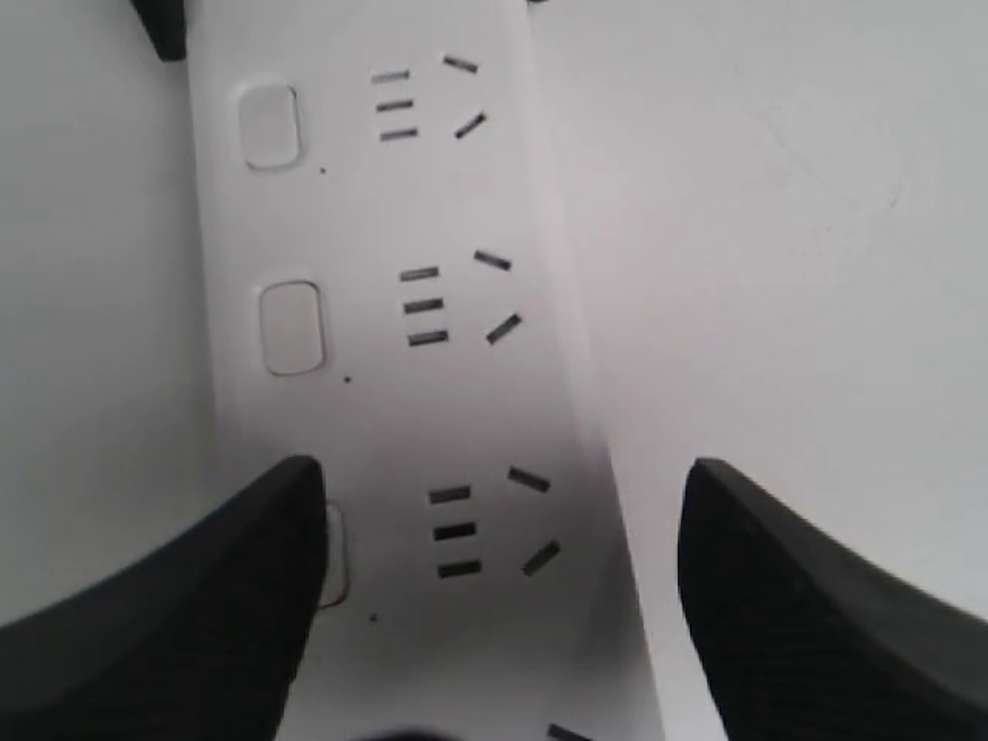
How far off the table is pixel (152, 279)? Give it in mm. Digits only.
0
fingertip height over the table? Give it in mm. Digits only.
41
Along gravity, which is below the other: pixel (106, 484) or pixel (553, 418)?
pixel (106, 484)
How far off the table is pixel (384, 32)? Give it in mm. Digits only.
27
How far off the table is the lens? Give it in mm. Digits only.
166
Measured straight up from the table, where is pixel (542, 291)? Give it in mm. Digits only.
26
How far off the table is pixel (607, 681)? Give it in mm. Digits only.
26
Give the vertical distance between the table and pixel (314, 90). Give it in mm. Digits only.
27
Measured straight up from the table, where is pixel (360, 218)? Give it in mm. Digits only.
27
